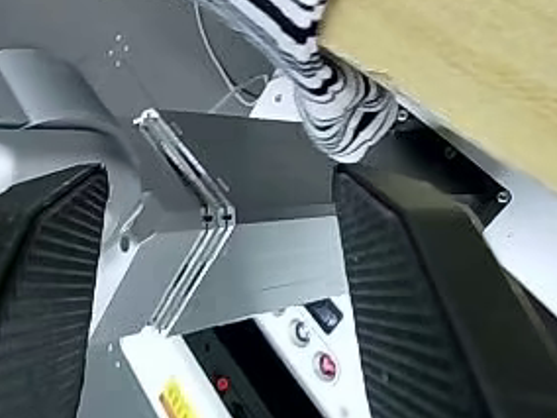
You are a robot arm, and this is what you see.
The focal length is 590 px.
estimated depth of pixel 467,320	0.064 metres.
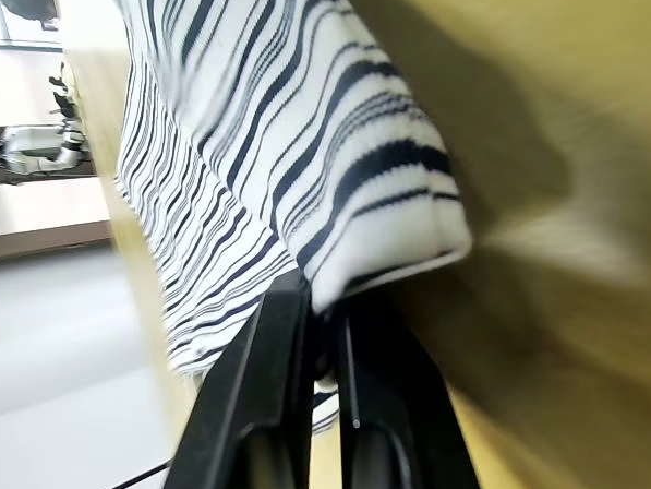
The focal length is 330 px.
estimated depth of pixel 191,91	0.121 metres.
